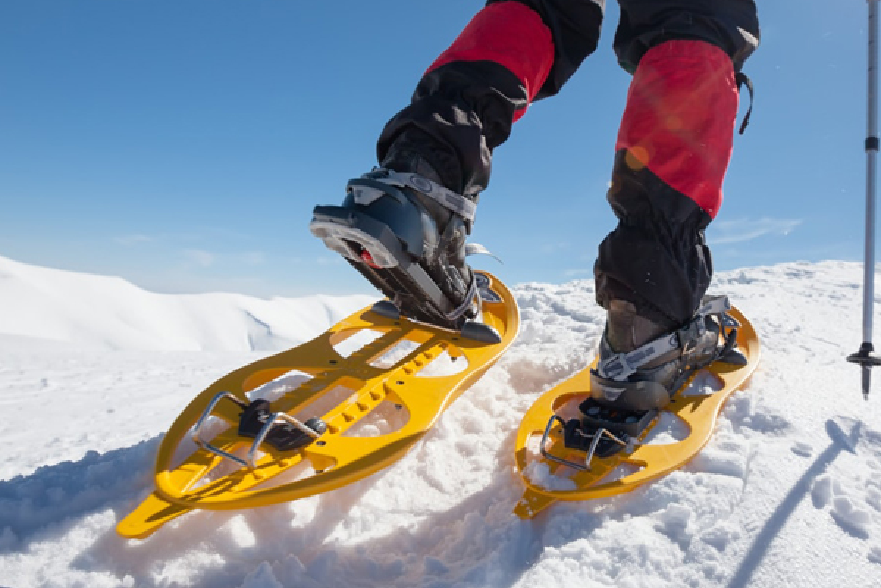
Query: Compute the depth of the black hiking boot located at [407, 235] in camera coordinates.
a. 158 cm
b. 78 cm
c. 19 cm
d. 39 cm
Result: b. 78 cm
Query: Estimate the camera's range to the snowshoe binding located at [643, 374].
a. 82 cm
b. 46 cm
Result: a. 82 cm
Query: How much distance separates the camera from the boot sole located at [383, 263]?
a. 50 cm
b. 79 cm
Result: b. 79 cm
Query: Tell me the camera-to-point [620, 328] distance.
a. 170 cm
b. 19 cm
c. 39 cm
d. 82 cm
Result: d. 82 cm
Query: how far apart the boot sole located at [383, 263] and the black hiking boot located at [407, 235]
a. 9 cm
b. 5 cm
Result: b. 5 cm
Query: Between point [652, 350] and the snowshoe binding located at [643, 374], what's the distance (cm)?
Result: 3 cm.
